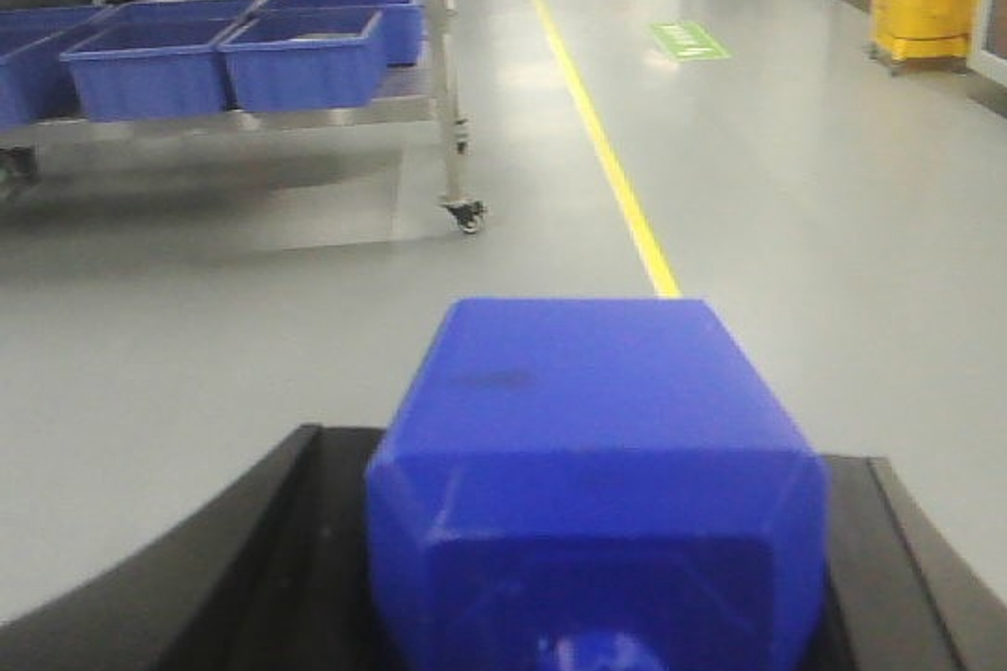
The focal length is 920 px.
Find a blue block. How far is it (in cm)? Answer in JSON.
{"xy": [597, 497], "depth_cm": 8.2}
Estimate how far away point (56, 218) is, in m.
2.739
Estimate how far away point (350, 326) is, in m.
2.129
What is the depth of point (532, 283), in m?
2.291
